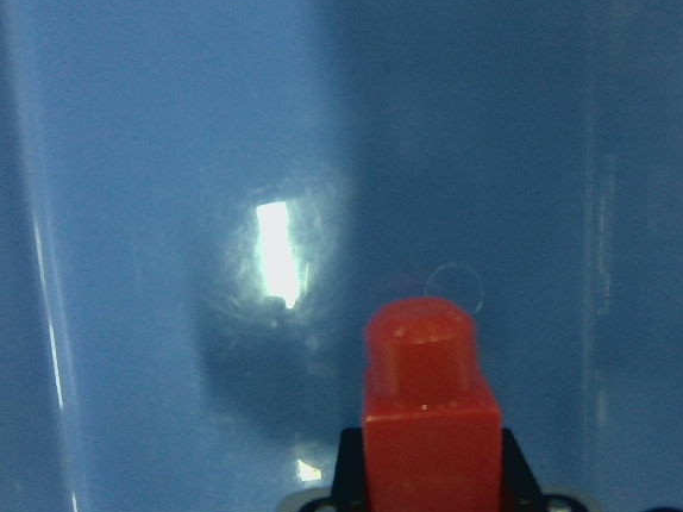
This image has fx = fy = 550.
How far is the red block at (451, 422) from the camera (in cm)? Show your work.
Actual span ~ 3.0 cm
Edges: (363, 422), (500, 422)
Span in pixels = 500 - 363 = 137 px
Depth = focal length * actual span / span in pixels = 550 * 3.0 / 137 = 12.0 cm
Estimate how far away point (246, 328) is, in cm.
15.0
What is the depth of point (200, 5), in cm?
13.2
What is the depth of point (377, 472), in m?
0.120
